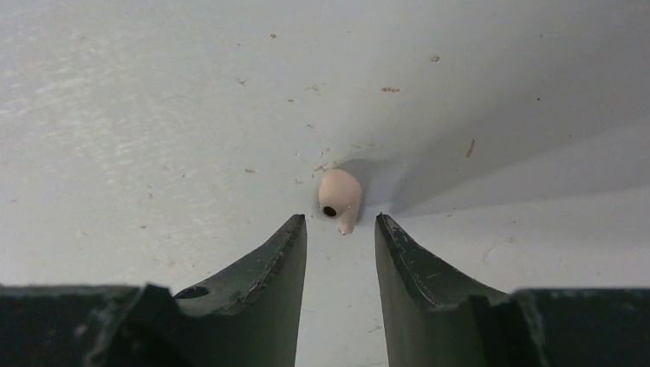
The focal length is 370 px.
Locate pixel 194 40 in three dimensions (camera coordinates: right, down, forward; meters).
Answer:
(-0.043, -0.047, 0.123)

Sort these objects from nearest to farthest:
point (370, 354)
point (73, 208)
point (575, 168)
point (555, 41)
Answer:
point (555, 41)
point (575, 168)
point (73, 208)
point (370, 354)

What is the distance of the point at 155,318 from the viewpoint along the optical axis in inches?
1.42

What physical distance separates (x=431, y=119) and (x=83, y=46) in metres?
0.121

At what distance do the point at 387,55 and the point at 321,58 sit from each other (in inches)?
0.86

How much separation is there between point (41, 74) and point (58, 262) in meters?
0.100

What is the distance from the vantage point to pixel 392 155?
0.138m

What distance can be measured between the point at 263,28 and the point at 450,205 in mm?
96

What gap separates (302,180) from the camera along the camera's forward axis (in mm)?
148

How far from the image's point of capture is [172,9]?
0.389 feet

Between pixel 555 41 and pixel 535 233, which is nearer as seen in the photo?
pixel 555 41

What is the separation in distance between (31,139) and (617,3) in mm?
210

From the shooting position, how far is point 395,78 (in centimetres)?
12.3

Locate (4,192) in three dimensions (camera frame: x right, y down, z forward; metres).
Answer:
(-0.139, 0.004, 0.168)

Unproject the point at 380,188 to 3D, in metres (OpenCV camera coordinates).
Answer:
(0.022, 0.002, 0.147)

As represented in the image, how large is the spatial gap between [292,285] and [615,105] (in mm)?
120

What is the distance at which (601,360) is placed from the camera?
30 millimetres

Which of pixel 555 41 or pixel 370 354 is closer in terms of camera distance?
pixel 555 41

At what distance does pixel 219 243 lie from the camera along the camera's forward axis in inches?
6.76

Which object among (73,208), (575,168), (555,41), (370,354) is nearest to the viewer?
(555,41)

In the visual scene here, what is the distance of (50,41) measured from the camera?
129 millimetres

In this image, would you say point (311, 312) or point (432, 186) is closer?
point (432, 186)

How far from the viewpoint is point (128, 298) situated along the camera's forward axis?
35mm
